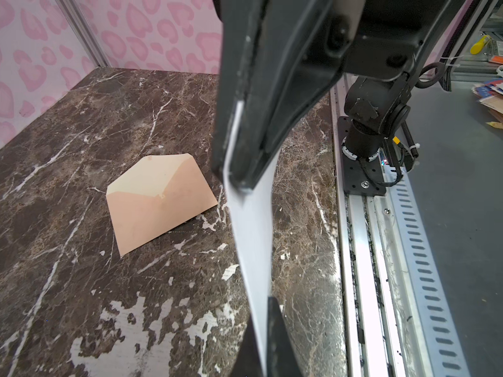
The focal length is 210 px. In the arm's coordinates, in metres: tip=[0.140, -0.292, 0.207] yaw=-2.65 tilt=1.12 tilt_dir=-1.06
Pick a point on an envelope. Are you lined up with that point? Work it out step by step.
Envelope: pixel (160, 202)
Going straight down, the gripper lands at: (262, 310)
Error right in the image ~ -0.173 m
Error up in the image ~ 0.180 m
Image right, in the arm's axes = (cos(yaw), sin(yaw)) = (cos(-2.65), sin(-2.65)) = (-0.882, -0.472)
Image up, in the arm's axes = (-sin(yaw), cos(yaw)) = (0.472, -0.882)
Move = error right * image right + error up * image up = -0.173 * (-0.882, -0.472) + 0.180 * (0.472, -0.882) = (0.238, -0.077) m
Target = tip + move = (0.140, -0.292) + (0.238, -0.077) = (0.378, -0.369) m
Length of the move = sqrt(0.238**2 + (-0.077)**2) = 0.250 m
Lined up (within 0.02 m)? 0.250 >= 0.02, so no
